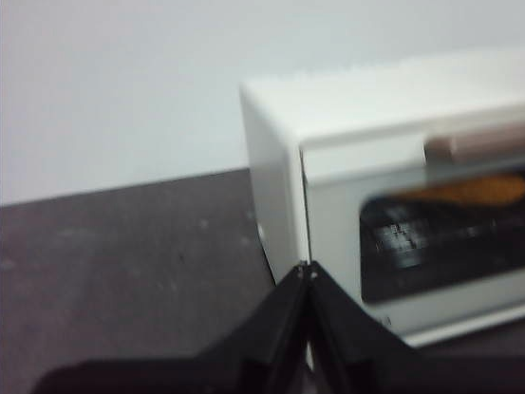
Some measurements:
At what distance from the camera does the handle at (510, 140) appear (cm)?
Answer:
23.6
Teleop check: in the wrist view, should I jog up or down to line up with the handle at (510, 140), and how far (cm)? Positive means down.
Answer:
-1.3
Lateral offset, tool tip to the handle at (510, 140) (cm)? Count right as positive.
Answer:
10.9
